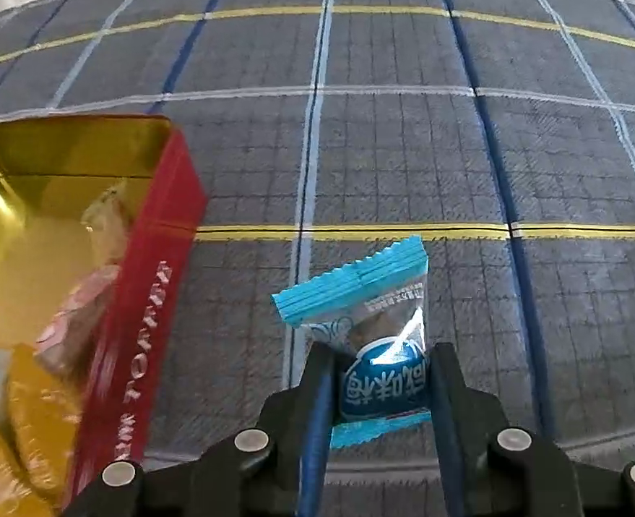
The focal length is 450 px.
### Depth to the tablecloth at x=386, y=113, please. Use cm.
25.3 centimetres

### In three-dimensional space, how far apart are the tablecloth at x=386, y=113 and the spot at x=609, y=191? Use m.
0.142 metres

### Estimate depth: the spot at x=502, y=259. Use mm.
198 millimetres

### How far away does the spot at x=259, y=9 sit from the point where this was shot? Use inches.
13.0 inches

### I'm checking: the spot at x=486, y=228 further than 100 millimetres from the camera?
Yes

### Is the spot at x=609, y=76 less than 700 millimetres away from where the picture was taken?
Yes

